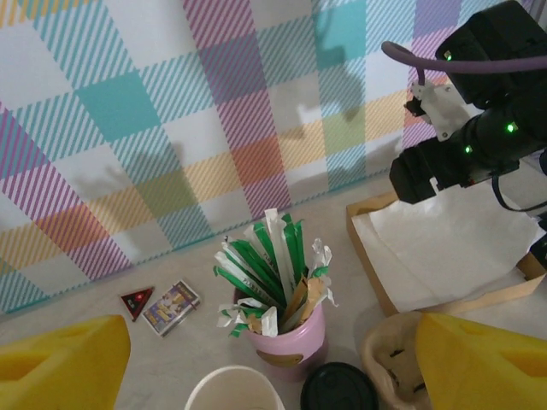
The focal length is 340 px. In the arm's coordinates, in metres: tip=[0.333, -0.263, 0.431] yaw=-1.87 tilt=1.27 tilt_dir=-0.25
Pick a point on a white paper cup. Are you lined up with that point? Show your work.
White paper cup: at (235, 391)
Where the gripper would land if it went straight down: below the picture
Gap right in the picture: about -0.079 m
Gap up in the picture: about 0.077 m
Picture right, in the arm's axes = (cos(yaw), sin(yaw)) = (cos(-1.87), sin(-1.87)) = (-0.295, -0.956)
Picture up, in the arm's axes = (-sin(yaw), cos(yaw)) = (0.956, -0.295)
Move = gap right * picture right + gap up * picture up = -0.079 * (-0.295, -0.956) + 0.077 * (0.956, -0.295) = (0.097, 0.053) m
Goal = tip + move = (0.333, -0.263) + (0.097, 0.053) = (0.430, -0.210) m
Length of the move = sqrt(0.097^2 + 0.053^2) = 0.111 m
Lined up (within 0.02 m)? 0.111 >= 0.02, so no
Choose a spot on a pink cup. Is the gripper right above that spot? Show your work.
Pink cup: at (286, 342)
Where the gripper would land if it went straight down: below the picture
Gap right in the picture: about -0.022 m
Gap up in the picture: about 0.120 m
Picture right, in the arm's axes = (cos(yaw), sin(yaw)) = (cos(-1.87), sin(-1.87)) = (-0.295, -0.956)
Picture up, in the arm's axes = (-sin(yaw), cos(yaw)) = (0.956, -0.295)
Move = gap right * picture right + gap up * picture up = -0.022 * (-0.295, -0.956) + 0.120 * (0.956, -0.295) = (0.121, -0.014) m
Goal = tip + move = (0.333, -0.263) + (0.121, -0.014) = (0.454, -0.277) m
Length of the move = sqrt(0.121^2 + (-0.014)^2) = 0.122 m
Lined up (within 0.02 m)? 0.122 >= 0.02, so no
